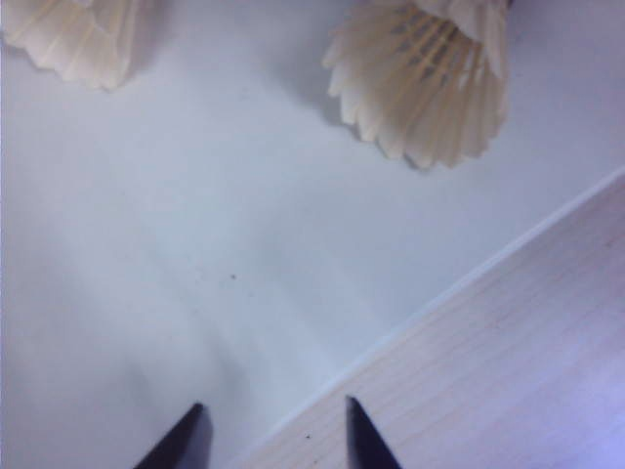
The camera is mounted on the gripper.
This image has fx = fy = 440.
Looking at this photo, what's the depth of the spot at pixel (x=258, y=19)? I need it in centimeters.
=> ~19.2 centimeters
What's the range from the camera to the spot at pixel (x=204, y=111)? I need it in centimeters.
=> ~18.4 centimeters
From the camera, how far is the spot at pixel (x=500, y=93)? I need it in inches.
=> ~6.9 inches
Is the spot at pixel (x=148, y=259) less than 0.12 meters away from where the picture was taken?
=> nope
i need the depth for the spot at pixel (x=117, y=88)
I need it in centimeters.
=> ~18.9 centimeters
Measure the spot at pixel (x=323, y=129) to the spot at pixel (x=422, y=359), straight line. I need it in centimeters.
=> ~11.6 centimeters
